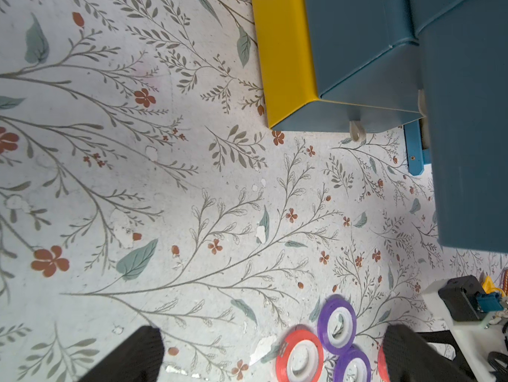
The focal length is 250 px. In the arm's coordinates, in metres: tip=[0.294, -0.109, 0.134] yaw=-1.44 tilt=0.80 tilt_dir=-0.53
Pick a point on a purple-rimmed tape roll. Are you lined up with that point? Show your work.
Purple-rimmed tape roll: at (337, 316)
Where the gripper would land, going straight down: (195, 282)
Error right in the picture ≈ 0.158 m
Error up in the picture ≈ -0.050 m
Picture right, in the arm's axes = (cos(yaw), sin(yaw)) = (cos(-1.44), sin(-1.44)) = (0.130, -0.991)
Picture up, in the arm's axes = (-sin(yaw), cos(yaw)) = (0.991, 0.130)
Move = error right · picture right + error up · picture up = 0.158 · (0.130, -0.991) + (-0.050) · (0.991, 0.130) = (-0.029, -0.163) m
Goal = tip + move = (0.294, -0.109) + (-0.029, -0.163) = (0.265, -0.272) m
Length of the move = √((-0.029)² + (-0.163)²) = 0.166 m
Lined up (within 0.02 m)? 0.166 ≥ 0.02, so no
